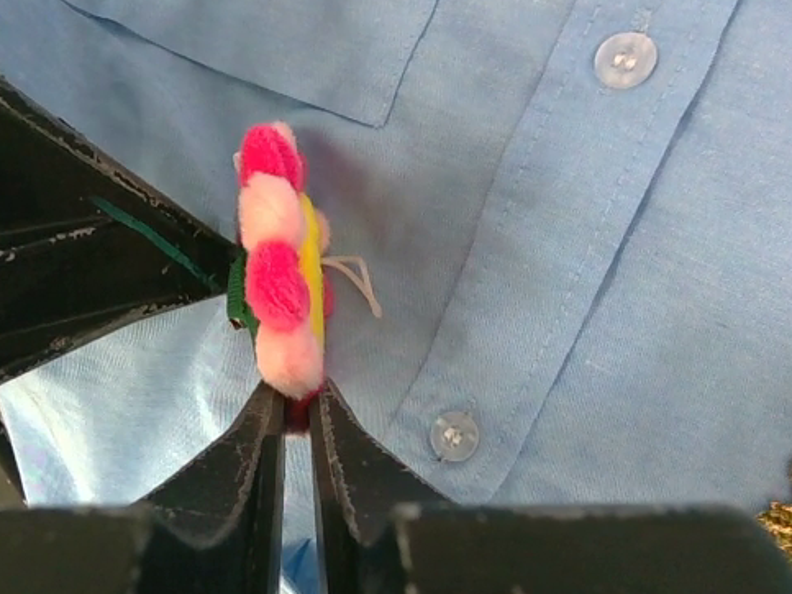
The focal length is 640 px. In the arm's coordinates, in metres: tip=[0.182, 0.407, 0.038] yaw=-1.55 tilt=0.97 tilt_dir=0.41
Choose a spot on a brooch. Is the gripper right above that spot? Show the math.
Brooch: pixel (282, 286)
Spot straight below the gripper: (339, 381)
Offset right in the image ≈ 0.010 m, after correcting for the viewing angle (in raw pixels, the point is left of the landing spot)
Offset up in the image ≈ 0.023 m
Image right, in the arm's axes = (cos(yaw), sin(yaw)) = (cos(-1.55), sin(-1.55)) = (0.021, -1.000)
Image up, in the arm's axes = (-sin(yaw), cos(yaw)) = (1.000, 0.021)
Move = offset right × image right + offset up × image up = 0.010 × (0.021, -1.000) + 0.023 × (1.000, 0.021) = (0.023, -0.010) m
New position = tip + move = (0.182, 0.407) + (0.023, -0.010) = (0.205, 0.397) m
Length of the move = √(0.023² + (-0.010)²) = 0.025 m
Lined up (within 0.02 m)? 0.025 ≥ 0.02, so no
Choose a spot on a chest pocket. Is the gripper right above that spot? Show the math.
Chest pocket: pixel (261, 5)
Spot straight below the gripper: (339, 381)
Offset right in the image ≈ -0.021 m
Offset up in the image ≈ 0.101 m
Image right, in the arm's axes = (cos(yaw), sin(yaw)) = (cos(-1.55), sin(-1.55)) = (0.021, -1.000)
Image up, in the arm's axes = (-sin(yaw), cos(yaw)) = (1.000, 0.021)
Move = offset right × image right + offset up × image up = -0.021 × (0.021, -1.000) + 0.101 × (1.000, 0.021) = (0.101, 0.023) m
New position = tip + move = (0.182, 0.407) + (0.101, 0.023) = (0.283, 0.430) m
Length of the move = √(0.101² + 0.023²) = 0.104 m
Lined up (within 0.02 m)? 0.104 ≥ 0.02, so no
